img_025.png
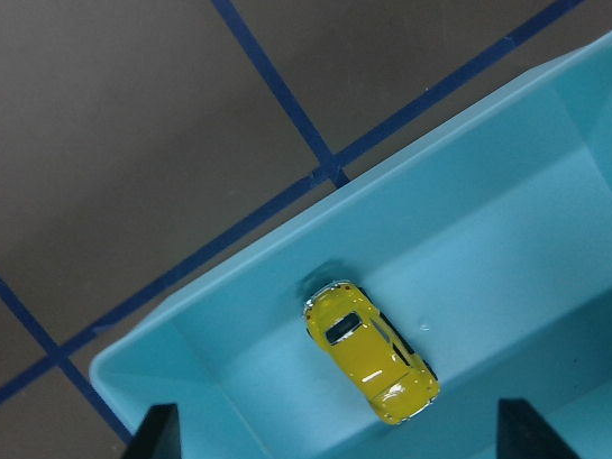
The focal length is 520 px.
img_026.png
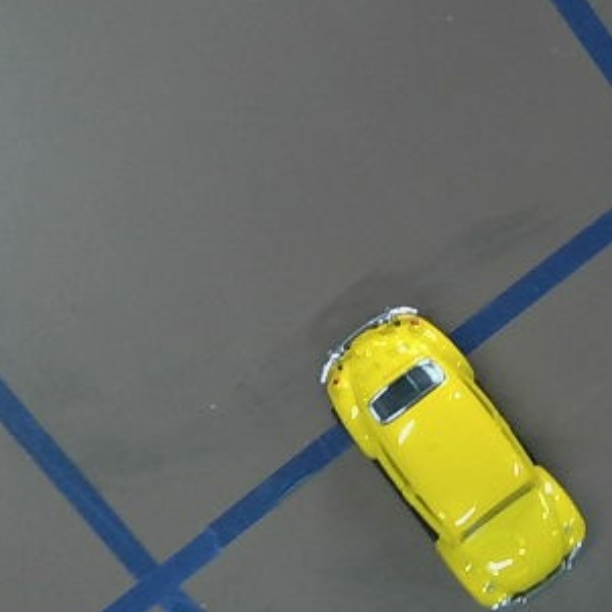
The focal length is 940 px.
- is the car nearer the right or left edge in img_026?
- right
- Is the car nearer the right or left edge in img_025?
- right
